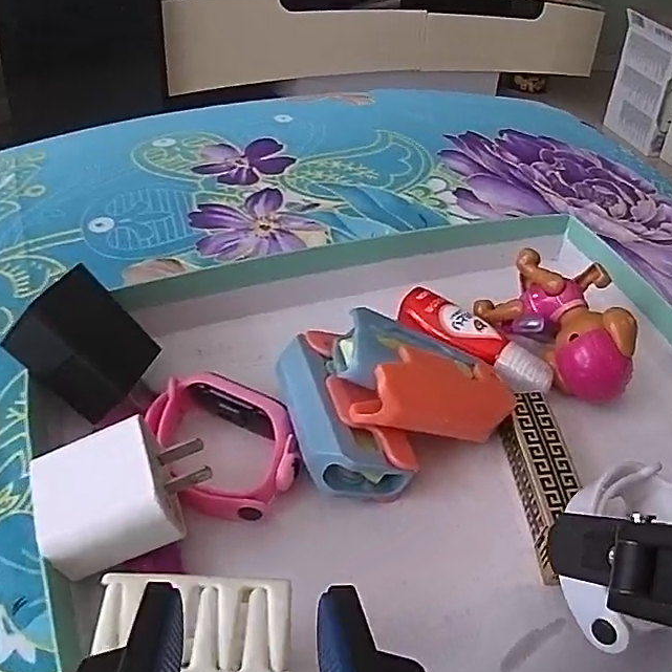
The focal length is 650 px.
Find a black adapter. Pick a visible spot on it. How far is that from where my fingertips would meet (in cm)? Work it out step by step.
Where the fingertips would meet: at (242, 601), depth ≈ 13.1 cm
Black adapter: at (81, 345), depth ≈ 23.3 cm
Forward = object depth − fingertip depth = 23.3 − 13.1 = 10.2 cm
Right of the fingertips ≈ -6.0 cm
Down from the fingertips ≈ -6.7 cm
Total distance = √(forward² + right² + down²) = √(10.2² + (-6.0)² + (-6.7)²) = 13.6 cm
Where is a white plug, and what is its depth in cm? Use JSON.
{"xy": [101, 501], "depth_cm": 19.4}
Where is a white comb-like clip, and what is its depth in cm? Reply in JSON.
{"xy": [220, 632], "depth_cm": 15.6}
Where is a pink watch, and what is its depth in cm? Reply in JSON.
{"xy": [232, 445], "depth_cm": 25.2}
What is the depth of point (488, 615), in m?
0.201
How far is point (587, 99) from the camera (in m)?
1.655
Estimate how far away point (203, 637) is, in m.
0.155
